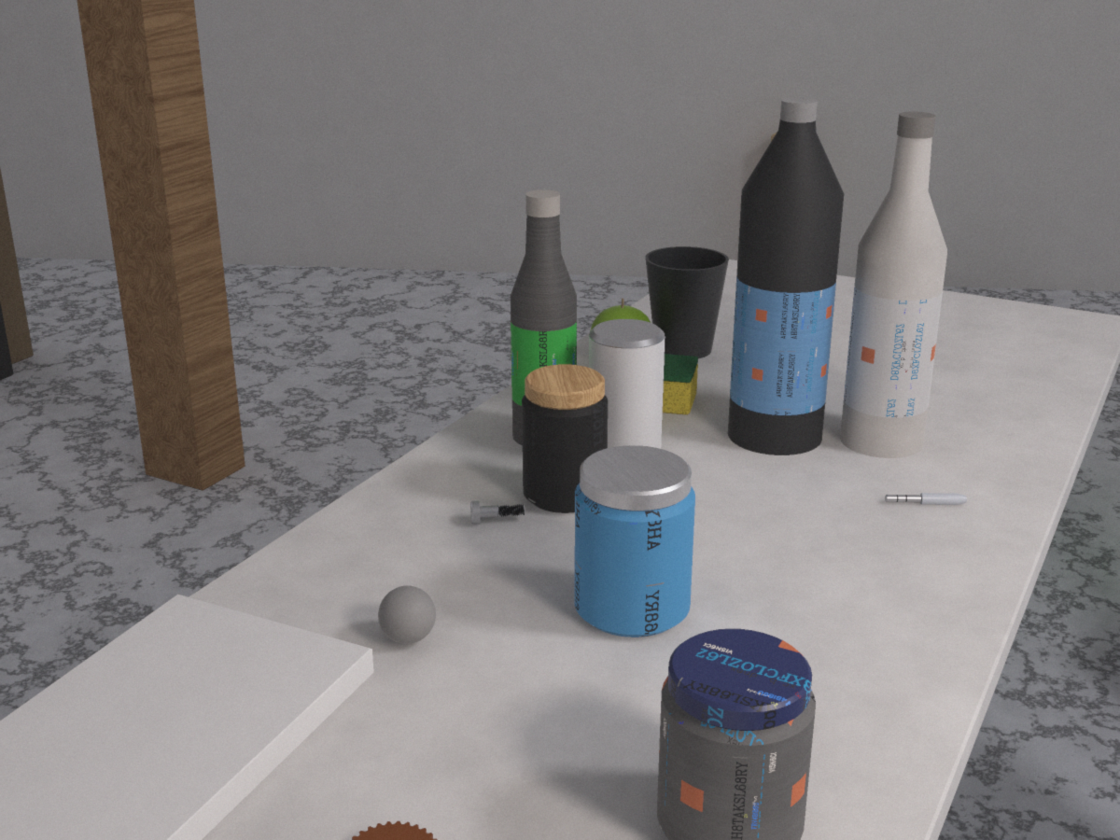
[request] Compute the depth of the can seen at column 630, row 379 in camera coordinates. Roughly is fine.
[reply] About 110 cm
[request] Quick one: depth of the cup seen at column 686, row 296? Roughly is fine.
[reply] About 135 cm
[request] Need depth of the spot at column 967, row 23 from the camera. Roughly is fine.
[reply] About 391 cm
